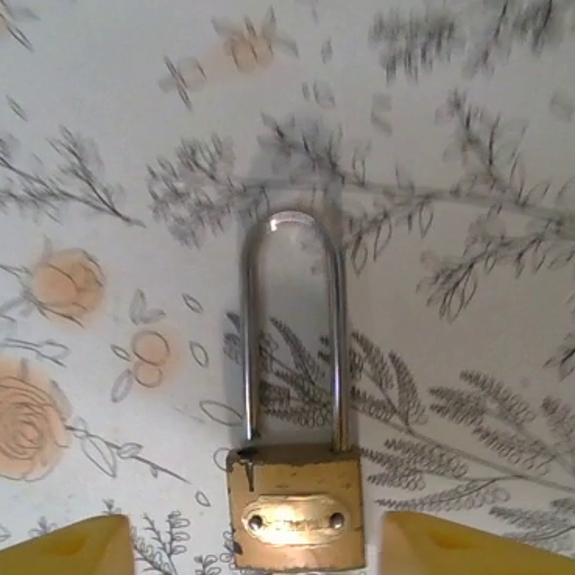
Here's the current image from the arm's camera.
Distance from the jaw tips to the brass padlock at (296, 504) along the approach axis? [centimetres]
Roughly 3.4 centimetres.

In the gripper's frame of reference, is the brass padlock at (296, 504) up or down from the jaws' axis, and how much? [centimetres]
Down: 2.3 centimetres.

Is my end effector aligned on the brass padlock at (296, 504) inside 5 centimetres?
Yep

